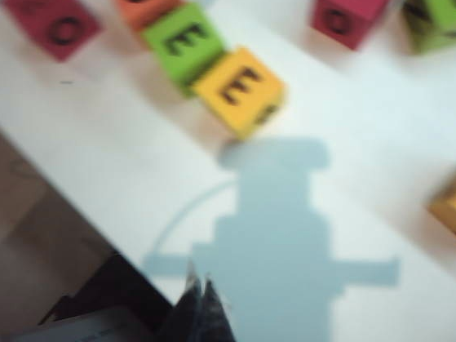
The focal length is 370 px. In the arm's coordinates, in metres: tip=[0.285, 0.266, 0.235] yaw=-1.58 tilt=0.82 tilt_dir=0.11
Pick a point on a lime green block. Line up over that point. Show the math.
Lime green block: at (183, 39)
Spot straight below the gripper: (260, 259)
Gap right in the picture: about -0.056 m
Gap up in the picture: about 0.164 m
Picture right, in the arm's axes = (cos(yaw), sin(yaw)) = (cos(-1.58), sin(-1.58)) = (-0.009, -1.000)
Picture up, in the arm's axes = (-sin(yaw), cos(yaw)) = (1.000, -0.009)
Move = gap right * picture right + gap up * picture up = -0.056 * (-0.009, -1.000) + 0.164 * (1.000, -0.009) = (0.165, 0.055) m
New position = tip + move = (0.285, 0.266) + (0.165, 0.055) = (0.450, 0.321) m
Distance to move = sqrt(0.165^2 + 0.055^2) = 0.174 m
Lined up before the move (within 0.02 m)? 0.174 >= 0.02, so no
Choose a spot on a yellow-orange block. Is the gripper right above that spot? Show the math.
Yellow-orange block: at (240, 89)
Spot straight below the gripper: (260, 259)
Gap right in the picture: about -0.011 m
Gap up in the picture: about 0.121 m
Picture right, in the arm's axes = (cos(yaw), sin(yaw)) = (cos(-1.58), sin(-1.58)) = (-0.009, -1.000)
Picture up, in the arm's axes = (-sin(yaw), cos(yaw)) = (1.000, -0.009)
Move = gap right * picture right + gap up * picture up = -0.011 * (-0.009, -1.000) + 0.121 * (1.000, -0.009) = (0.121, 0.010) m
New position = tip + move = (0.285, 0.266) + (0.121, 0.010) = (0.406, 0.276) m
Distance to move = sqrt(0.121^2 + 0.010^2) = 0.121 m
Lined up (within 0.02 m)? 0.121 >= 0.02, so no
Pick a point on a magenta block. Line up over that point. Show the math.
Magenta block: at (47, 11)
Spot straight below the gripper: (260, 259)
Gap right in the picture: about -0.174 m
Gap up in the picture: about 0.196 m
Picture right, in the arm's axes = (cos(yaw), sin(yaw)) = (cos(-1.58), sin(-1.58)) = (-0.009, -1.000)
Picture up, in the arm's axes = (-sin(yaw), cos(yaw)) = (1.000, -0.009)
Move = gap right * picture right + gap up * picture up = -0.174 * (-0.009, -1.000) + 0.196 * (1.000, -0.009) = (0.198, 0.172) m
New position = tip + move = (0.285, 0.266) + (0.198, 0.172) = (0.483, 0.438) m
Distance to move = sqrt(0.198^2 + 0.172^2) = 0.262 m
Lined up before the move (within 0.02 m)? 0.262 >= 0.02, so no
